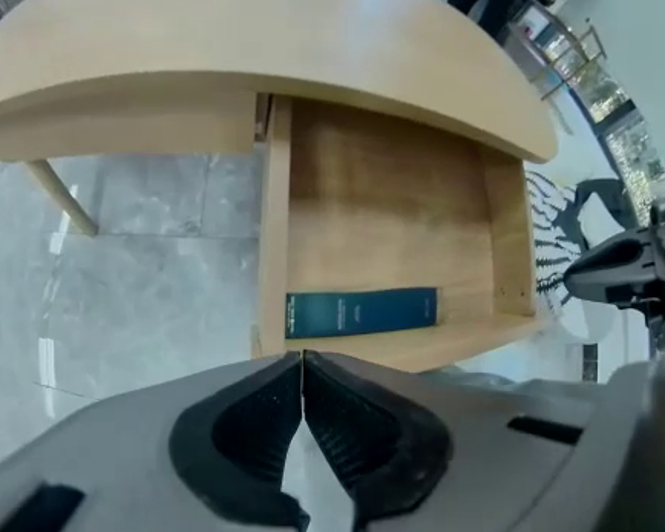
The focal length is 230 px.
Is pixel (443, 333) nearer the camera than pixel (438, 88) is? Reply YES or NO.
NO
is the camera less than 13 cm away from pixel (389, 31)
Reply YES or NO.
NO
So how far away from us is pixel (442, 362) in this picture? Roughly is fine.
roughly 20 cm
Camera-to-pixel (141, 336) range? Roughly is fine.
roughly 40 cm
